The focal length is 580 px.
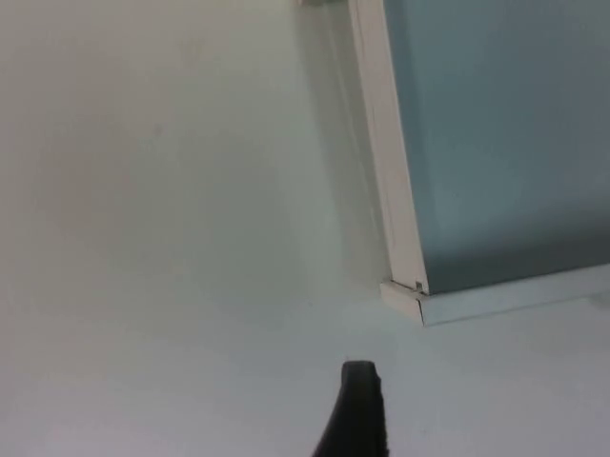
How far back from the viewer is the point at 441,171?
1.043ft

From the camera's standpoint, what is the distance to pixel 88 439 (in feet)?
0.979

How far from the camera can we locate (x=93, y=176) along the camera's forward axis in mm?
317

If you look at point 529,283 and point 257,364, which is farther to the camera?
point 257,364

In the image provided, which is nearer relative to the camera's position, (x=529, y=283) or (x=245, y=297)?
(x=529, y=283)

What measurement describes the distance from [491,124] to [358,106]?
0.241 feet

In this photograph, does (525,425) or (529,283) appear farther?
(525,425)

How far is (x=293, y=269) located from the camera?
31.8 centimetres

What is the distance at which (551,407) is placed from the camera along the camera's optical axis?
12.50 inches

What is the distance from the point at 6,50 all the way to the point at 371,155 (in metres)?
0.208

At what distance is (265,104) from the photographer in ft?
1.077

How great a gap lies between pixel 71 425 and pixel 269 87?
207 mm

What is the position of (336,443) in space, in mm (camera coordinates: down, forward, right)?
(30, 86, 4)

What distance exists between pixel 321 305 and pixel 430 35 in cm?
16.0

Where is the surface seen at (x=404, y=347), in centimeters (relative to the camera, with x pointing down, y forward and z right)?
(5.9, 31.7, 5.2)

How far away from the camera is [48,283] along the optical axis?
0.308 m

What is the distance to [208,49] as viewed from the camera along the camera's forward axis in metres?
0.330
